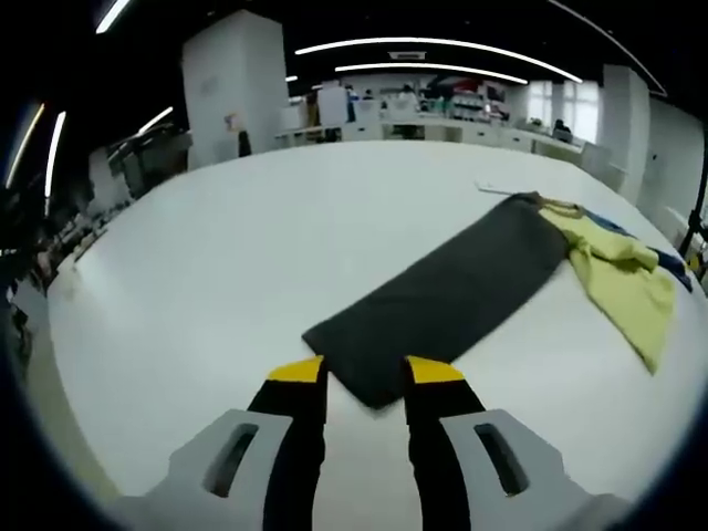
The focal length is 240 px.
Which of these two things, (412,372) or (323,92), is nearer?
(412,372)

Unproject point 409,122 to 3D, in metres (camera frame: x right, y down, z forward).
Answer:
(0.447, -1.324, 1.960)

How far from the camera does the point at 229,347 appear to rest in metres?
0.167

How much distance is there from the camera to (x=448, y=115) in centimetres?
477.8

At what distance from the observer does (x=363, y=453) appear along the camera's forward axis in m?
0.103

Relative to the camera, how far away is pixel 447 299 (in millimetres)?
193

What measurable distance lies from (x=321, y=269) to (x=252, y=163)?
2.710 feet

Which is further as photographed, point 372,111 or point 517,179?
point 372,111

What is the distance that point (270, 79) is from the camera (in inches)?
82.70

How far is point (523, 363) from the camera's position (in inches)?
5.28

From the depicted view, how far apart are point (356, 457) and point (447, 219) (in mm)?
299

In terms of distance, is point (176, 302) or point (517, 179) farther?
point (517, 179)

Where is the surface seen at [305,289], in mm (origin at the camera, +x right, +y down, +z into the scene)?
(-56, 29, 222)

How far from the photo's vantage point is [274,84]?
221.1 centimetres

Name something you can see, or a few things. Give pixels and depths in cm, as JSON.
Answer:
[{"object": "garment", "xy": [443, 293], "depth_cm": 19.8}, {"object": "white table", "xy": [221, 254], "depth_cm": 28.6}]

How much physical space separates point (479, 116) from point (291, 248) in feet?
19.132

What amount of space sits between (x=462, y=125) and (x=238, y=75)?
7.871 ft

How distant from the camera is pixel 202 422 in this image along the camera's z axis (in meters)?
0.110
